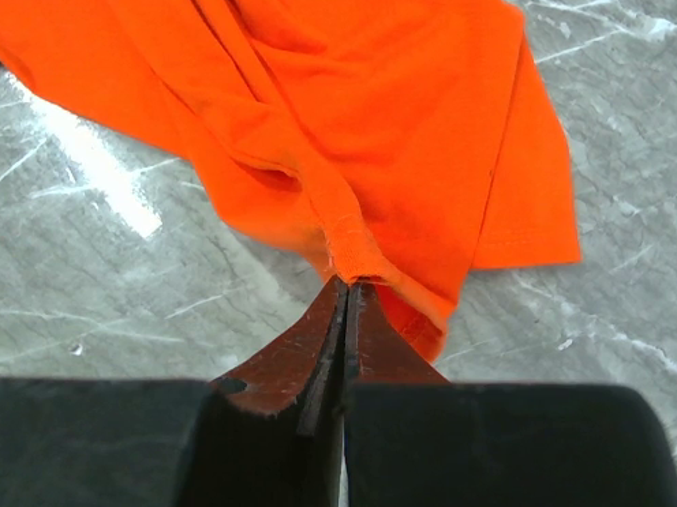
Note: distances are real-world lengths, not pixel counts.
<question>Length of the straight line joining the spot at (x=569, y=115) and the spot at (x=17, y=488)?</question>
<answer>31 centimetres</answer>
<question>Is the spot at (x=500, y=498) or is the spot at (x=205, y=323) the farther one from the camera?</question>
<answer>The spot at (x=205, y=323)</answer>
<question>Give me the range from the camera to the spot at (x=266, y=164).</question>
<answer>26 centimetres</answer>
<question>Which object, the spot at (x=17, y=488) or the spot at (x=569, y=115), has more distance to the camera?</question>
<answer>The spot at (x=569, y=115)</answer>
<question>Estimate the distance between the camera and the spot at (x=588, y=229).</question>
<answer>29 centimetres</answer>
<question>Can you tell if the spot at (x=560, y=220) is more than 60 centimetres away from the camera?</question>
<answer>No</answer>
